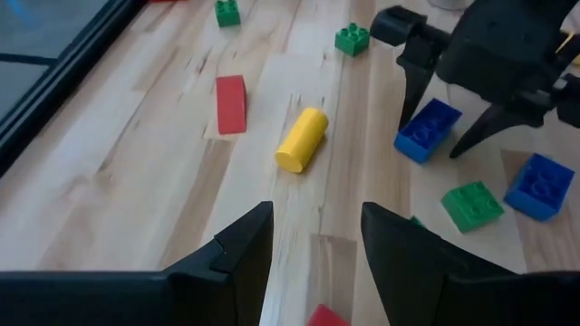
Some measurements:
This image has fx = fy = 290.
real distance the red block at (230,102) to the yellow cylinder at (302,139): 3.9 inches
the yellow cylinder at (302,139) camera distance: 10.8 inches
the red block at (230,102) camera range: 12.5 inches
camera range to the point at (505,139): 11.6 inches
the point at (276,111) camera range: 12.9 inches
